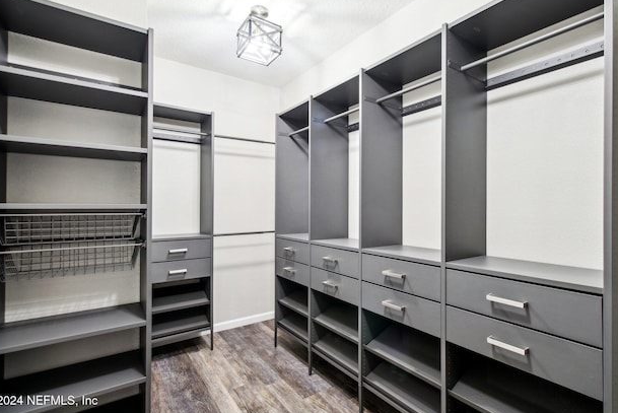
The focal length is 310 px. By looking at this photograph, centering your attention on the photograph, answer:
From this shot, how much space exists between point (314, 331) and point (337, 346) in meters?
0.21

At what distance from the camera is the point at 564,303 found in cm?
107

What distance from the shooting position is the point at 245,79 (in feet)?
11.0

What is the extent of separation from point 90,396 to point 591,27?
9.09 feet

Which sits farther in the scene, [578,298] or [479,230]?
[479,230]

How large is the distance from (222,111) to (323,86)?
1065mm

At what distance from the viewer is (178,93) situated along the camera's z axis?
298 centimetres

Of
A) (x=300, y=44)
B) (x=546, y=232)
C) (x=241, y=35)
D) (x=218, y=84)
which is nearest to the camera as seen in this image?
(x=546, y=232)

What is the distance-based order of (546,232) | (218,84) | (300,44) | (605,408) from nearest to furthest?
(605,408)
(546,232)
(300,44)
(218,84)

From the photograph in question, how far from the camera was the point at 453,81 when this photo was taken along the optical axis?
4.97ft

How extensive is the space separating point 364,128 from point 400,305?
3.49ft

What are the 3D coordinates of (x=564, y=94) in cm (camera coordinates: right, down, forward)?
(119, -52, 143)

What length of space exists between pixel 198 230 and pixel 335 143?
158 cm

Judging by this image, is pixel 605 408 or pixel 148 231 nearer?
pixel 605 408

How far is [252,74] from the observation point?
323cm

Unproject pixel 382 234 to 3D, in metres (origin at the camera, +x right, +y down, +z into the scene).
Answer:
(0.48, 0.18, 2.02)

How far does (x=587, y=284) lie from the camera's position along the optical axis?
1.04 meters

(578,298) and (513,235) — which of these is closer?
(578,298)

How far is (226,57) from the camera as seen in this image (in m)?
2.87

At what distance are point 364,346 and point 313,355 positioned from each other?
0.76 m

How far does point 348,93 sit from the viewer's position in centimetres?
230

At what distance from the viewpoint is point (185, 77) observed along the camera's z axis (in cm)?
302

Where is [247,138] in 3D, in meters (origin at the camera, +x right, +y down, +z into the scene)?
(-0.66, -0.72, 3.29)
